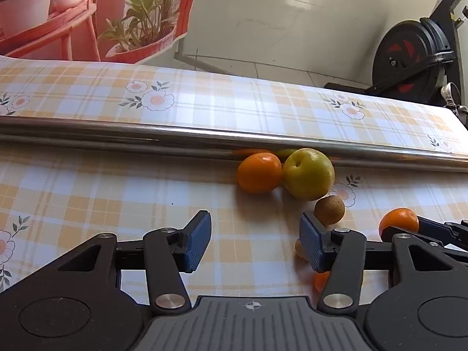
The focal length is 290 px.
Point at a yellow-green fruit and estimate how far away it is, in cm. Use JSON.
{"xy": [308, 171], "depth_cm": 23.5}
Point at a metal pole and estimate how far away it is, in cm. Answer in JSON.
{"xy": [53, 132], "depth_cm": 21.5}
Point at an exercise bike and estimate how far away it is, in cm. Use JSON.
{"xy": [416, 61], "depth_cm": 103.3}
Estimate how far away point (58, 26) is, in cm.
48.6
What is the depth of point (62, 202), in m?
0.195
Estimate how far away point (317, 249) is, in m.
0.104
